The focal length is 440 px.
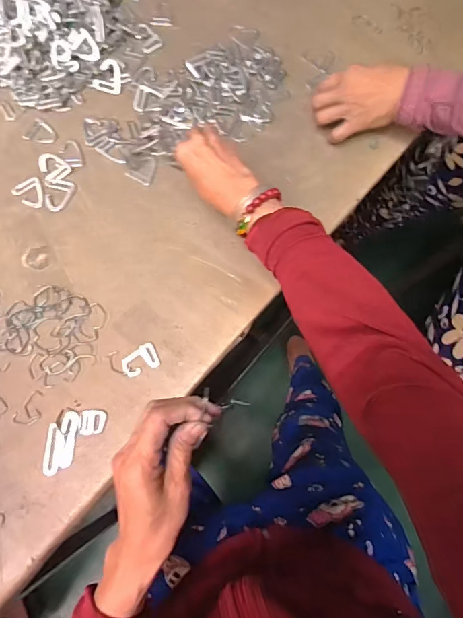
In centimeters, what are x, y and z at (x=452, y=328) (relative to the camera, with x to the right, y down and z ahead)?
(34.7, 3.0, 69.3)

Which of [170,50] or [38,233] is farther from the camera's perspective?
[170,50]

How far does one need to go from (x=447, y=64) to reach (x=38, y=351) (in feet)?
2.21

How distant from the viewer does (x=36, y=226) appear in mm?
565

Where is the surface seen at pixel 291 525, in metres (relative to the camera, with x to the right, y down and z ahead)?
(0.076, 0.271, 0.553)

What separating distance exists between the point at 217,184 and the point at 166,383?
0.763 feet

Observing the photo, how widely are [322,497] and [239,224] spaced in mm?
381

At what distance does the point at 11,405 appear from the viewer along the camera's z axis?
0.51 m

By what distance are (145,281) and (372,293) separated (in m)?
0.29

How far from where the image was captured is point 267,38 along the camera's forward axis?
0.64 metres

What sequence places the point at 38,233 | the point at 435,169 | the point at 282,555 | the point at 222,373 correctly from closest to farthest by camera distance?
the point at 282,555, the point at 38,233, the point at 435,169, the point at 222,373

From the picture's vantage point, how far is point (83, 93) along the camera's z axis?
0.62 metres

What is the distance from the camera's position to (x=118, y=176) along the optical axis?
58.3cm

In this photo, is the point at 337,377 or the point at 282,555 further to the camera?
the point at 282,555

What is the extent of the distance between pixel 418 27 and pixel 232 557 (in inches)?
29.56

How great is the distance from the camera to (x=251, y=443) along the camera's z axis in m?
1.31

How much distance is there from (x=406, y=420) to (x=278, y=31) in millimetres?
601

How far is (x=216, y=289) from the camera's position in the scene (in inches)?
21.51

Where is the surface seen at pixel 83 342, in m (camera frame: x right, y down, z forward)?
(-0.178, 0.041, 0.527)

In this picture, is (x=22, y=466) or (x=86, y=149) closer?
(x=22, y=466)

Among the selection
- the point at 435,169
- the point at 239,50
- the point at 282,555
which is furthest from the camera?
the point at 435,169

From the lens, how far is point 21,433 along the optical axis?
50.3cm

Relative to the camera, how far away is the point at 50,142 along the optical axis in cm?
60.2
